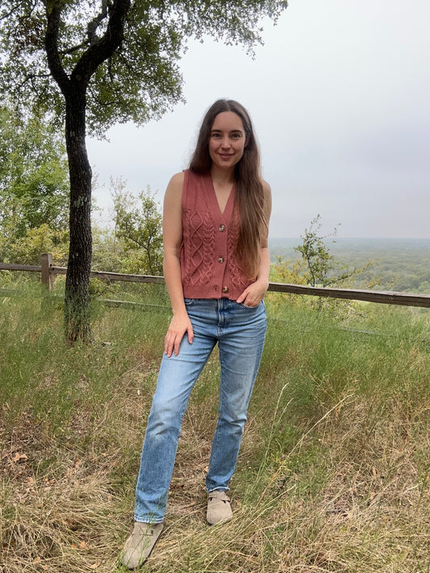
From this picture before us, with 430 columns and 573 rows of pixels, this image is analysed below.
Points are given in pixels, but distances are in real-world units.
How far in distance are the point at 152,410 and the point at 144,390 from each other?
5.84 ft

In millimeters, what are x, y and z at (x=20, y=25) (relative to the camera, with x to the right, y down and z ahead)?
(-2566, -3450, 5316)

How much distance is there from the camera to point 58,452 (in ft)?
8.55

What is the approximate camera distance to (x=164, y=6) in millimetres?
5410

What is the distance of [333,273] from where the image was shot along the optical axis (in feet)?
29.9

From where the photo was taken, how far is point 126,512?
2.14 m

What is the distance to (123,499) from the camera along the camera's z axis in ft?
7.24

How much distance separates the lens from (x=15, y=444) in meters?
2.78

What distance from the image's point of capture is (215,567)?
5.71ft

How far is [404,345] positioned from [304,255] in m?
5.51

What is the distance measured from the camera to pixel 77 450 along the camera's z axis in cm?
268

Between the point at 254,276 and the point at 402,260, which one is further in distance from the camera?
the point at 402,260

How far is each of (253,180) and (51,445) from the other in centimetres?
218

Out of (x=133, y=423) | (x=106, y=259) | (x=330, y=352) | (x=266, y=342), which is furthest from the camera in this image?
(x=106, y=259)

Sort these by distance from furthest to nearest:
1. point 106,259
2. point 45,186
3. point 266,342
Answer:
point 45,186 → point 106,259 → point 266,342

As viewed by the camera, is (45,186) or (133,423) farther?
(45,186)

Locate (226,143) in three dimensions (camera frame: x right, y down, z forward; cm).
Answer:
(5, -66, 187)

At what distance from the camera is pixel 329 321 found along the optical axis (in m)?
4.95

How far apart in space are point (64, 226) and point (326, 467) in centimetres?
2082

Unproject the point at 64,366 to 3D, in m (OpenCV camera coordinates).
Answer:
(-1.28, 0.68, 3.42)

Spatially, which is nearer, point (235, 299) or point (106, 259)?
point (235, 299)

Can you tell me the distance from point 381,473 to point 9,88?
6.74 meters

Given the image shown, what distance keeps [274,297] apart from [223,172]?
6.92m
